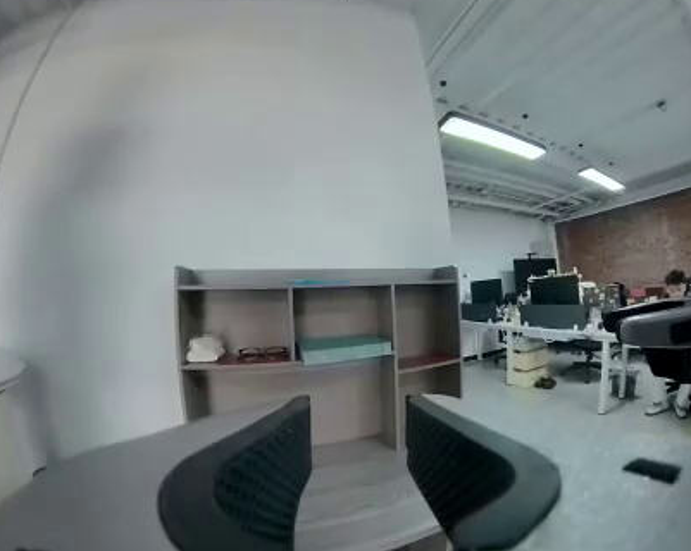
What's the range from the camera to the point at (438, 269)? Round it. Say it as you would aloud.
Thirty-seven inches.
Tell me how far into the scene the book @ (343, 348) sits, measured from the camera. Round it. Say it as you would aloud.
Twenty-seven inches.
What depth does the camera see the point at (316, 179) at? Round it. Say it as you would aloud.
Thirty-five inches.
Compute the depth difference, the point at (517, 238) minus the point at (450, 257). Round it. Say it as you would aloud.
One hundred thirty-one inches.
